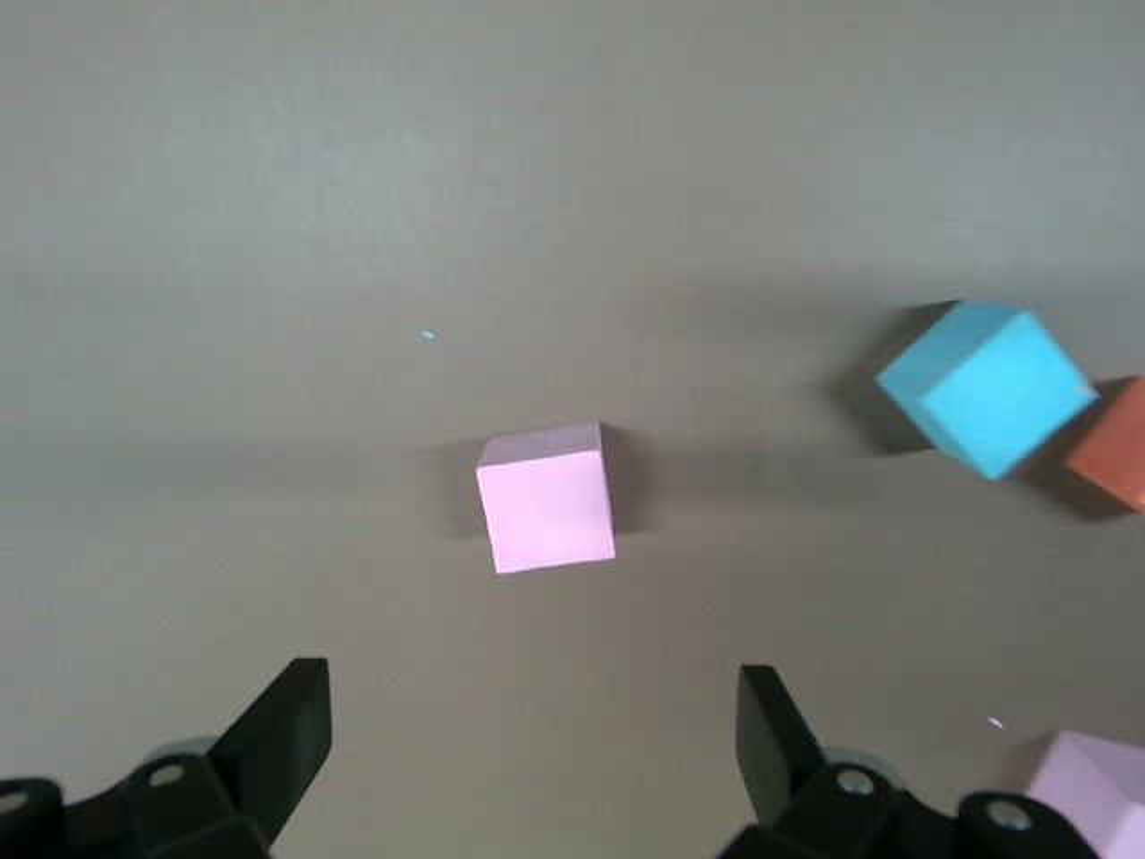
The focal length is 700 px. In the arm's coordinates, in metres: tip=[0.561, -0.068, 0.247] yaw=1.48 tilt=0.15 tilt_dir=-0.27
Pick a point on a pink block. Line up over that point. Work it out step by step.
Pink block: at (542, 482)
Spot straight below the gripper: (567, 474)
Error right in the image: about -0.013 m
Error up in the image: about -0.004 m
Image right, in the arm's axes = (cos(yaw), sin(yaw)) = (cos(1.48), sin(1.48)) = (0.091, 0.996)
Image up, in the arm's axes = (-sin(yaw), cos(yaw)) = (-0.996, 0.091)
Move = error right * image right + error up * image up = -0.013 * (0.091, 0.996) + (-0.004) * (-0.996, 0.091) = (0.003, -0.013) m
New position = tip + move = (0.561, -0.068) + (0.003, -0.013) = (0.564, -0.081) m
Length of the move = sqrt(0.003^2 + (-0.013)^2) = 0.013 m
Lined up already (within 0.02 m)? 0.013 < 0.02, so yes
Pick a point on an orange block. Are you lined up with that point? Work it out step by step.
Orange block: at (1106, 457)
Spot straight below the gripper: (567, 474)
Error right in the image: about 0.302 m
Error up in the image: about -0.008 m (as if seen from straight overhead; perspective puts the point's pixel above the landing spot)
Image right, in the arm's axes = (cos(yaw), sin(yaw)) = (cos(1.48), sin(1.48)) = (0.091, 0.996)
Image up, in the arm's axes = (-sin(yaw), cos(yaw)) = (-0.996, 0.091)
Move = error right * image right + error up * image up = 0.302 * (0.091, 0.996) + (-0.008) * (-0.996, 0.091) = (0.035, 0.300) m
New position = tip + move = (0.561, -0.068) + (0.035, 0.300) = (0.596, 0.232) m
Length of the move = sqrt(0.035^2 + 0.300^2) = 0.302 m
Lined up (within 0.02 m)? 0.302 >= 0.02, so no
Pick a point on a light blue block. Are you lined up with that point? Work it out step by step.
Light blue block: at (984, 383)
Spot straight below the gripper: (567, 474)
Error right in the image: about 0.201 m
Error up in the image: about 0.043 m
Image right, in the arm's axes = (cos(yaw), sin(yaw)) = (cos(1.48), sin(1.48)) = (0.091, 0.996)
Image up, in the arm's axes = (-sin(yaw), cos(yaw)) = (-0.996, 0.091)
Move = error right * image right + error up * image up = 0.201 * (0.091, 0.996) + 0.043 * (-0.996, 0.091) = (-0.025, 0.204) m
New position = tip + move = (0.561, -0.068) + (-0.025, 0.204) = (0.536, 0.136) m
Length of the move = sqrt((-0.025)^2 + 0.204^2) = 0.206 m
Lined up (within 0.02 m)? 0.206 >= 0.02, so no
